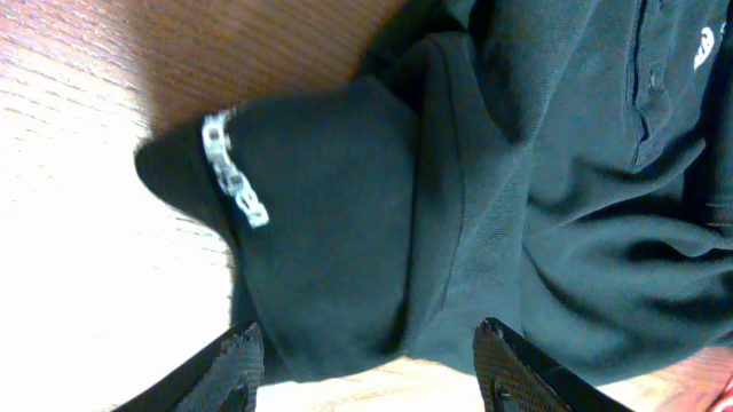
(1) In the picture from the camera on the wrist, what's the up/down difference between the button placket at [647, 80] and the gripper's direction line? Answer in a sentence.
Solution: In tool coordinates, the vertical delta from the gripper's pointing axis to the button placket at [647, 80] is 4.7 centimetres up.
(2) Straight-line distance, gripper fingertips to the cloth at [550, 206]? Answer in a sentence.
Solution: From the fingertips, the distance to the cloth at [550, 206] comes to 13.7 centimetres.
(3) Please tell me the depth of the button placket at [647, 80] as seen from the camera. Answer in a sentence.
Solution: The distance from the camera to the button placket at [647, 80] is 19.0 centimetres.
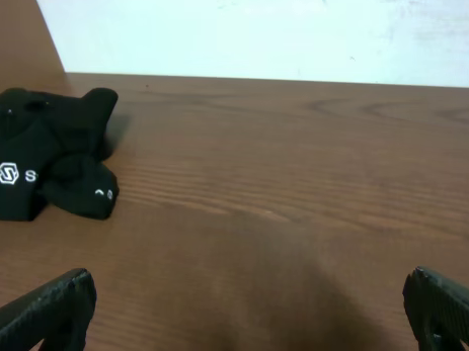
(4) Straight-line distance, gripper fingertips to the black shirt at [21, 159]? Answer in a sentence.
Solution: From the fingertips, the distance to the black shirt comes to 34.9 centimetres.
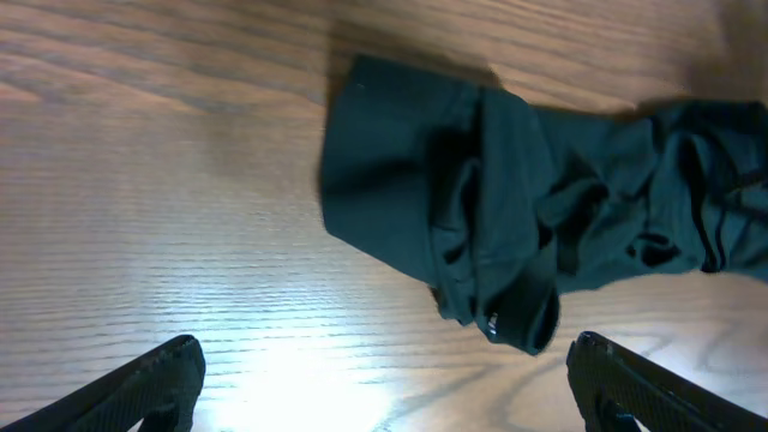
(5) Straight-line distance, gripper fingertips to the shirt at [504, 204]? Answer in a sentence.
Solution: From the fingertips, the distance to the shirt comes to 14.5 centimetres.
